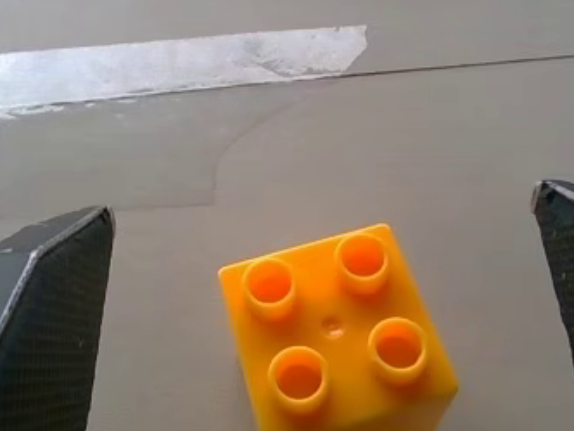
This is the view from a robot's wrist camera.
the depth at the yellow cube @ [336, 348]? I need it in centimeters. 10.5 centimeters
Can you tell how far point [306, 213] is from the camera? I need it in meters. 0.154 meters
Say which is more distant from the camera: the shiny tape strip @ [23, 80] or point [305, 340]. the shiny tape strip @ [23, 80]
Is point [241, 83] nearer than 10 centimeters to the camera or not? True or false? false
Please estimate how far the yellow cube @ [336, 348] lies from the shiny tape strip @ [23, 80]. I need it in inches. 4.9 inches
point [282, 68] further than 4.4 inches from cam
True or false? true
